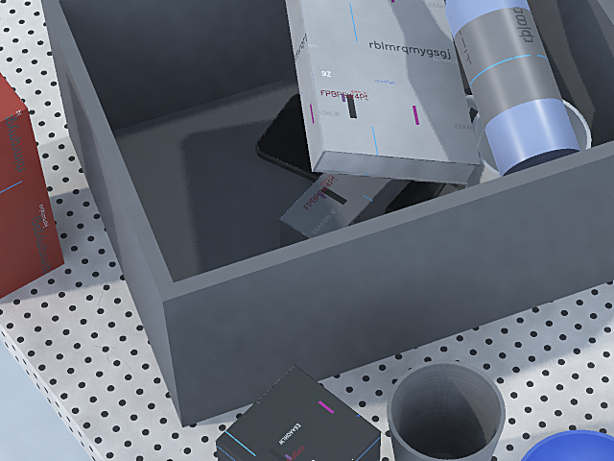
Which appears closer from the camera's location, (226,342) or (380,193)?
(226,342)

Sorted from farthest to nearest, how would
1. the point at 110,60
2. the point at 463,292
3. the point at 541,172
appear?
the point at 110,60, the point at 463,292, the point at 541,172

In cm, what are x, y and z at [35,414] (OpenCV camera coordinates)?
(-33.7, 22.8, 208.7)

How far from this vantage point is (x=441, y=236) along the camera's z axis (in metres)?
1.179

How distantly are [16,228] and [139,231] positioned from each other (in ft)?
0.531

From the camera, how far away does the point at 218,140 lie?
1.407 meters

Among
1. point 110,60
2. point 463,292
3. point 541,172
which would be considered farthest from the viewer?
point 110,60

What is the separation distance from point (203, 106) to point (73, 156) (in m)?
0.118

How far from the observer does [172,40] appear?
4.449 ft

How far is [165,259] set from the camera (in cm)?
133.7

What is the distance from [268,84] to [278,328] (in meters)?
0.316

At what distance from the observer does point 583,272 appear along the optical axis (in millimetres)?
1294

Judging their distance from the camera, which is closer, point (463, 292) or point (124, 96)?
point (463, 292)

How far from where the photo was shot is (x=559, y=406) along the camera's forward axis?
125.6 cm

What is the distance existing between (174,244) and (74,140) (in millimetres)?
126

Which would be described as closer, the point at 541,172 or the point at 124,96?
the point at 541,172

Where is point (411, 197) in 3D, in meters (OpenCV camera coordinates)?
(0.084, -0.027, 1.359)

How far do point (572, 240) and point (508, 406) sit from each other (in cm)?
13.2

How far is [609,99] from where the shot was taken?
130.0cm

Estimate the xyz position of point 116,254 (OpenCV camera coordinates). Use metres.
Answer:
(-0.151, 0.019, 1.333)

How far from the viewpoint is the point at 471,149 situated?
125.5 cm

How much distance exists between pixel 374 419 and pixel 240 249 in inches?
7.29

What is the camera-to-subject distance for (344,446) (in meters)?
1.025
